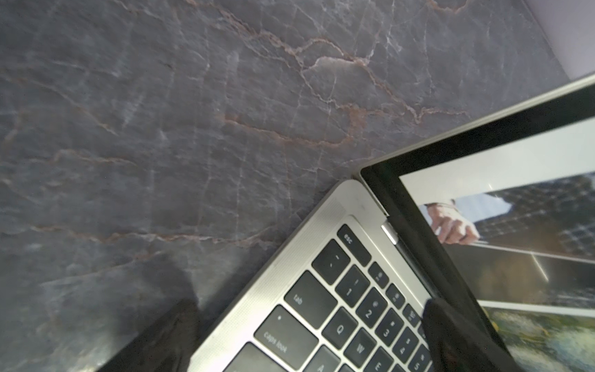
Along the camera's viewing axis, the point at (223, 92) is 0.098 metres out.
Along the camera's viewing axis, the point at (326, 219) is 0.112 metres out.
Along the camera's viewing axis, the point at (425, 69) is 0.139 metres out.
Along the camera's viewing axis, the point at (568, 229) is 0.079 metres out.
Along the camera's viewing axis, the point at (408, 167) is 0.096 metres out.
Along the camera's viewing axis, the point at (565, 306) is 0.100 metres out.
